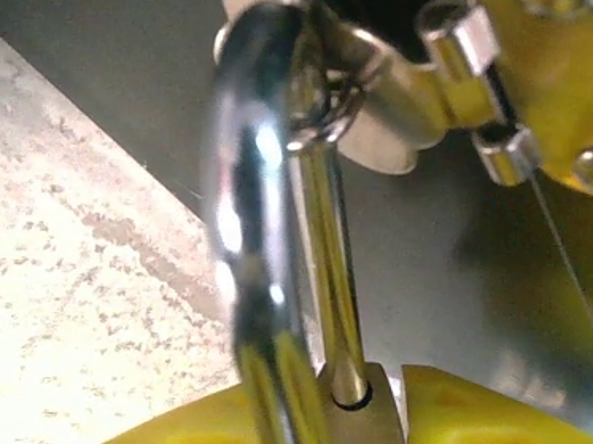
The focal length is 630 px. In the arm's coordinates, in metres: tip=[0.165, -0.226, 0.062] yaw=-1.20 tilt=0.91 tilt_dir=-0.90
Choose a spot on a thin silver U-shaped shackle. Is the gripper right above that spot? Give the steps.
Thin silver U-shaped shackle: at (255, 263)
Going straight down, the gripper lands at: (155, 311)
Error right in the image ≈ -0.034 m, ignoring height (the point only appears right of the landing spot because of the viewpoint)
Error up in the image ≈ 0.036 m
Image right, in the arm's axes = (cos(yaw), sin(yaw)) = (cos(-1.20), sin(-1.20)) = (0.362, -0.932)
Image up, in the arm's axes = (-sin(yaw), cos(yaw)) = (0.932, 0.362)
Move = error right · image right + error up · image up = -0.034 · (0.362, -0.932) + 0.036 · (0.932, 0.362) = (0.021, 0.045) m
New position = tip + move = (0.165, -0.226) + (0.021, 0.045) = (0.186, -0.181) m
Length of the move = √(0.021² + 0.045²) = 0.050 m
Lined up (within 0.02 m)? 0.050 ≥ 0.02, so no
